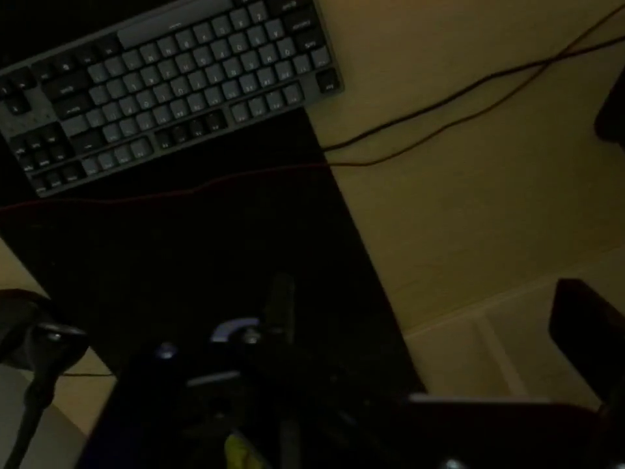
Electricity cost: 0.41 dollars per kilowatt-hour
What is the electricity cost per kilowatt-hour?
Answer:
Electricity costs 0.41 dollars per kilowatt-hour.
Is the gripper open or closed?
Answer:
It's too dark to be sure.
Estimate depth: the spot at (2, 323). (Unit: cm) Round it.
Answer:
63 cm
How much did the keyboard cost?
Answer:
I can't tell the keyboard's price from a photo.
Identify the one closer to the camera: the spot at (482, 347) or the spot at (605, 139).
Answer:
The spot at (605, 139)
what is distance between the spot at (482, 347) and the spot at (135, 55)
(Unit: cm) Round it.
Answer:
55 cm
Estimate the real-world distance between the spot at (2, 323) and the spot at (271, 312). (Unit: cm) Round it.
Answer:
63 cm
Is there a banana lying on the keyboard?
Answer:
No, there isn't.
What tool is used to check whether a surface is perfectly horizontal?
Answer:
A spirit level.
